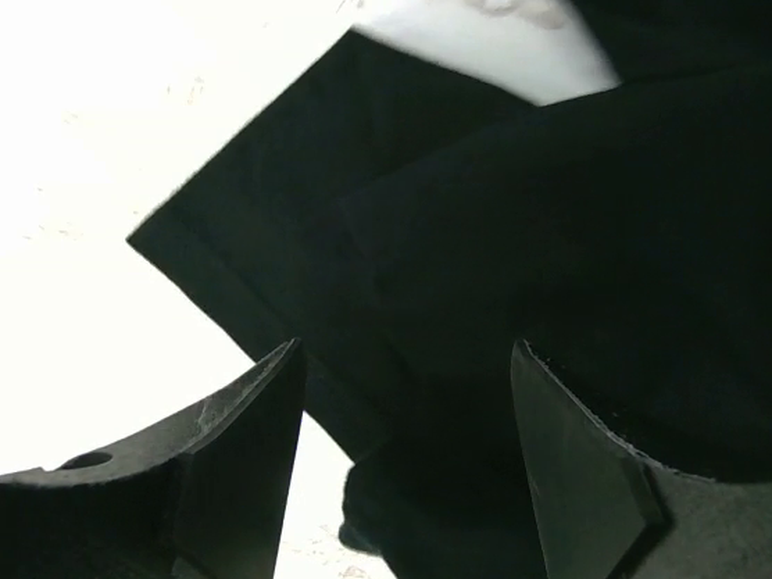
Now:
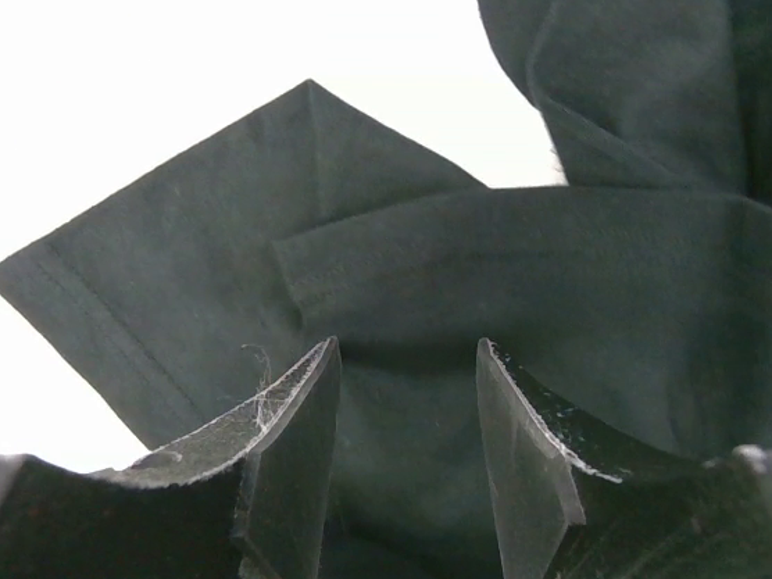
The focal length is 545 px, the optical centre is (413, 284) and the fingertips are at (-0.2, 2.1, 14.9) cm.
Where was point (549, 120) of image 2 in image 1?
[589, 18]
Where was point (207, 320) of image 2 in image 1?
[300, 260]
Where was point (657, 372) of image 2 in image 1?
[737, 267]
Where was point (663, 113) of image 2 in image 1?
out of view
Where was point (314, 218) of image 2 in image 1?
[376, 158]
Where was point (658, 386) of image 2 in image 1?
[743, 282]
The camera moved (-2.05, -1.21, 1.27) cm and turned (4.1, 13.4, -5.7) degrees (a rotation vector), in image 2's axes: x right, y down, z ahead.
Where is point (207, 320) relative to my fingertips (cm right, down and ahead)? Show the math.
In image 1: (300, 260)
Lens distortion: small
Without the rotation = (300, 260) rotated by (-4.1, -13.4, 5.7) degrees = (159, 280)
Parallax in x = 159 − 207 = -48 px
Pixels from centre = 159 − 413 = -254 px
Depth = (focal length × move right − pixels from centre × move ahead) / parallax = (545 × (-2.05) − (-254) × 1.27) / (-48) = (-1117.25 − (-322.58)) / (-48) = -794.67 / (-48) = 16.6 cm
Right of the camera = (x − centre x) × depth / focal length = (207 − 413) × 16.6 / 545 = -6.3 cm
Down from the camera = (y − centre y) × depth / focal length = (320 − 284) × 16.6 / 545 = 1.1 cm
Offset = (right, down, depth) − fingertips = (-6.3, 1.1, 16.6) − (-0.2, 2.1, 14.9) = (-6.1, -1.0, 1.7) cm
Is that point where the fingertips would close? no
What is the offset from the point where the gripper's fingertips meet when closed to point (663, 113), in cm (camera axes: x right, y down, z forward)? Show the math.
In image 1: out of view, so can't triangulate
Depth by eye ≈ 13.9 cm
Right of the camera = (x − centre x) × depth / focal length = (663 − 413) × 13.9 / 545 = 6.4 cm
Down from the camera = (y − centre y) × depth / focal length = (113 − 284) × 13.9 / 545 = -4.4 cm
Offset = (right, down, depth) − fingertips = (6.4, -4.4, 13.9) − (-0.2, 2.1, 14.9) = (6.6, -6.5, -1.0) cm
Is that point where the fingertips would close? no
